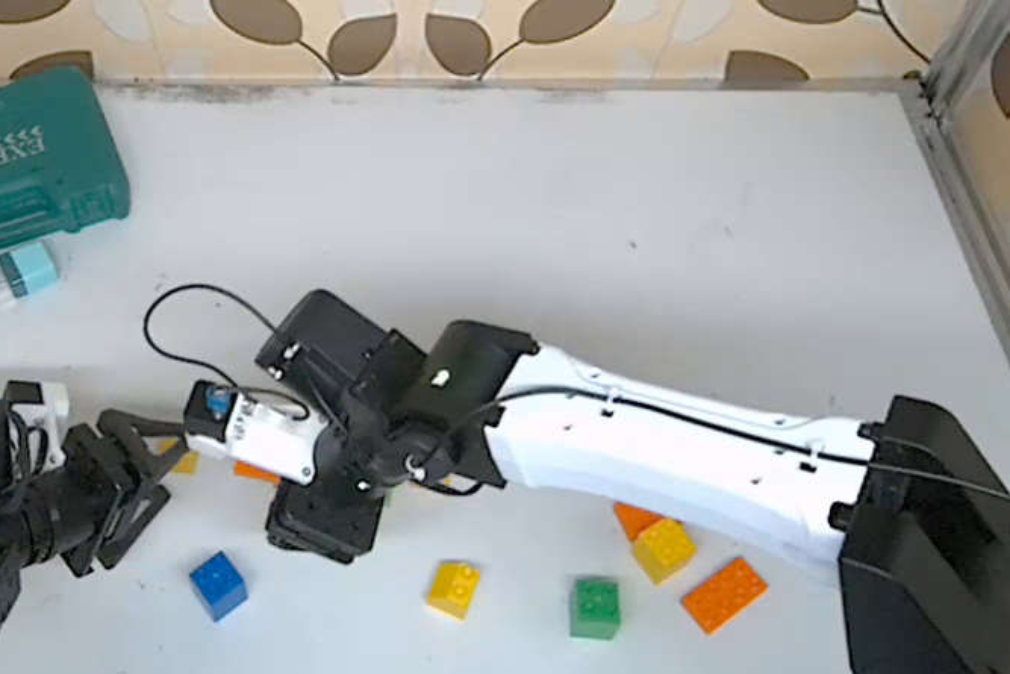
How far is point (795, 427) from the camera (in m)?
0.513
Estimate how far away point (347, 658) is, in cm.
85.7
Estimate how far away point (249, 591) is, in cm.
87.3
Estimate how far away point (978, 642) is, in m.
0.471
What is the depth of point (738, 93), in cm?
122.6
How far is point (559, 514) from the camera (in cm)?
91.4
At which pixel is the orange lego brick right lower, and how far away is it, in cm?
(732, 589), 87.3 cm
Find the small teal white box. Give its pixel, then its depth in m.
(29, 271), 1.050 m
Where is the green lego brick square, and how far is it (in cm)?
(595, 606), 83.9 cm
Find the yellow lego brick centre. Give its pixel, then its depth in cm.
(452, 588), 85.9 cm
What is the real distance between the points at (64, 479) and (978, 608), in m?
0.562
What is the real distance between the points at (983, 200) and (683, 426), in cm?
84.8
